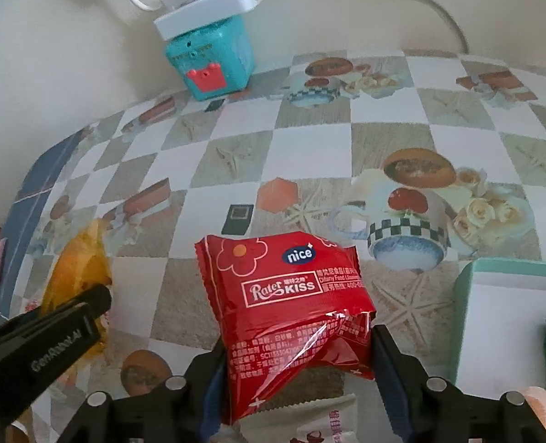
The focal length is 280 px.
[request] Any idea how far the surface at 109,135 is from the surface at 458,236, in m? Tell me briefly.
[reply] Somewhere around 0.446 metres.
[request] Which one's nearer, the surface at 315,198 or the surface at 249,263? Answer in a sentence.
[reply] The surface at 249,263 is closer to the camera.
[request] Give me the difference in range between the surface at 458,236 and the surface at 524,336, the first being farther. Measure in m. Tell me briefly.
[reply] Just about 0.046 metres.
